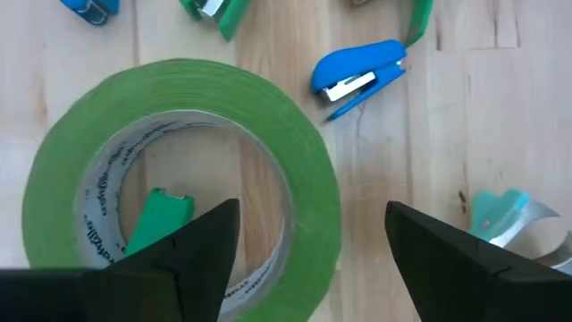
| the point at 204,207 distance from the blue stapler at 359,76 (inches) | 3.5 |
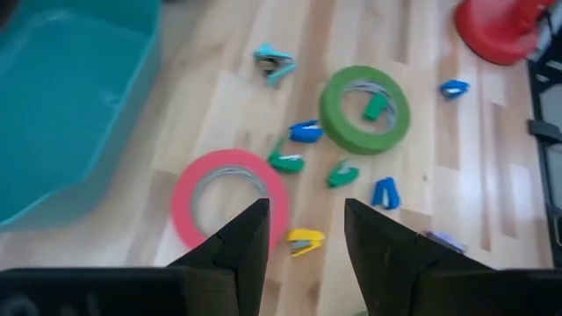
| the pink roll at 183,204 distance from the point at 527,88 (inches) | 22.7 |
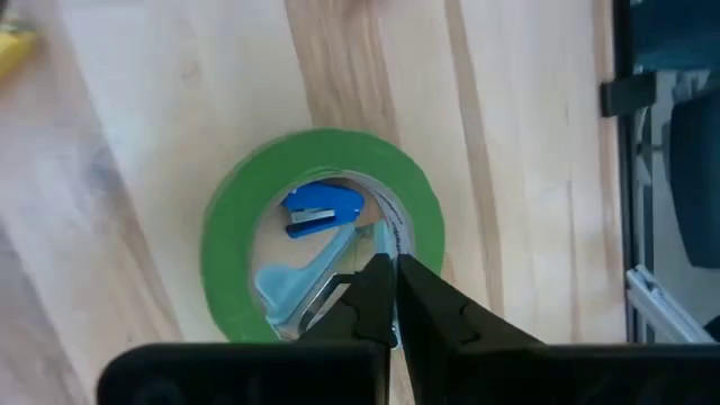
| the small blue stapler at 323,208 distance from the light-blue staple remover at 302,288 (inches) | 1.5 |
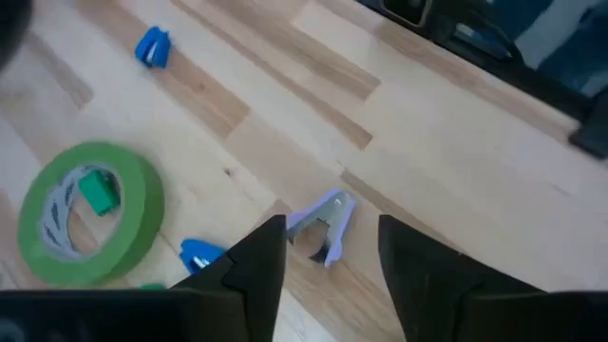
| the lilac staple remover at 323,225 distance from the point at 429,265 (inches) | 6.5 |
